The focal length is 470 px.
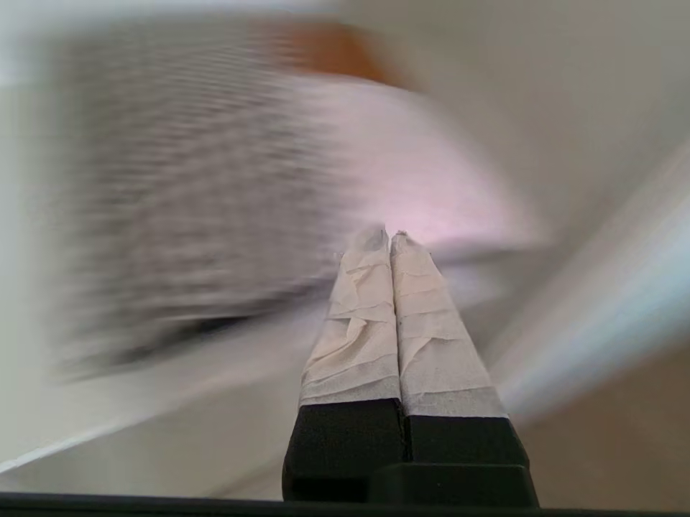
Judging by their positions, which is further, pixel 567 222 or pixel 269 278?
pixel 567 222

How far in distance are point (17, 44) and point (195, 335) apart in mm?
374

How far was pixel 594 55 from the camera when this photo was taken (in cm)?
56.0

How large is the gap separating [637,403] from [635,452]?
13.9 centimetres

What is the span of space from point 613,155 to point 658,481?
0.858m

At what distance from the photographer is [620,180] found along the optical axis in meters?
0.568

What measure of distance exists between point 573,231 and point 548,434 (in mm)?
595

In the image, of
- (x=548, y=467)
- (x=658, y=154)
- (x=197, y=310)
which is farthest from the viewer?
(x=548, y=467)

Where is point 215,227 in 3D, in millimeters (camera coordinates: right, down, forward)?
(-114, -27, 414)

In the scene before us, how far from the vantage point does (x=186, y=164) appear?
0.446 m

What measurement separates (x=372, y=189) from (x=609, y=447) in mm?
958

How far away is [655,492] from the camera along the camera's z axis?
1016mm

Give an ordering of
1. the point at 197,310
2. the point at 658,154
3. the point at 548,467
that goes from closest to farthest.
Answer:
the point at 197,310
the point at 658,154
the point at 548,467

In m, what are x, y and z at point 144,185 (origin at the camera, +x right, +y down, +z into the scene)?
(-0.184, -0.067, 0.428)

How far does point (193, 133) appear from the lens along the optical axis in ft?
1.528

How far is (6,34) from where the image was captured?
0.472m

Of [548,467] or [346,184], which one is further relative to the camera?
[548,467]

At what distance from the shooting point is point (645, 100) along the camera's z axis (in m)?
0.517

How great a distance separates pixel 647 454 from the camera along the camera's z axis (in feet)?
3.518

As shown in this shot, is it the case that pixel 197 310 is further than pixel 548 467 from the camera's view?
No

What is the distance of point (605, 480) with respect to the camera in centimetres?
100.2

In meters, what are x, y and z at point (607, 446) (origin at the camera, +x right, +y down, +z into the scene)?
(0.596, 0.427, 1.059)

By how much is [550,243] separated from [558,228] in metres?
0.025
